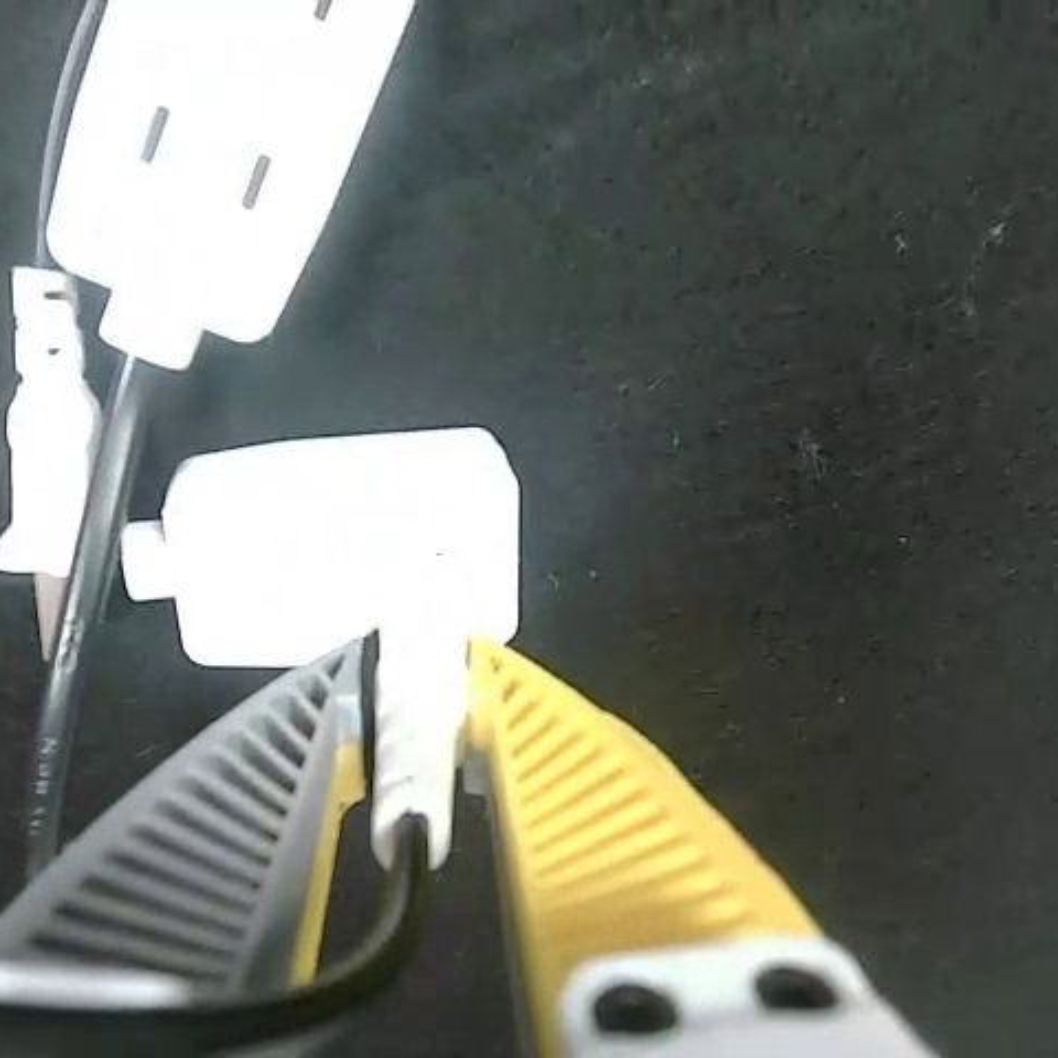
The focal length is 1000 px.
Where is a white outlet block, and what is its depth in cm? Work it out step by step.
Pixel: (342, 541)
Edges: (125, 572), (519, 527)
Size in the image = √((519 − 125)² + (572 − 527)²) = 397 px
Actual size ≈ 5.6 cm
Depth = focal length × actual size / size in the image = 1000 × 5.6 / 397 = 14.1 cm
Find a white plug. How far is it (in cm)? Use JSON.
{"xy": [413, 739], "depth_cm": 11.5}
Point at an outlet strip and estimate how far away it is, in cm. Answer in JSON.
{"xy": [217, 131], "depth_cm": 11.2}
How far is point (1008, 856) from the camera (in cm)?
20.8
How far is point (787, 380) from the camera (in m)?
0.159
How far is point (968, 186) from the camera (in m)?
0.151
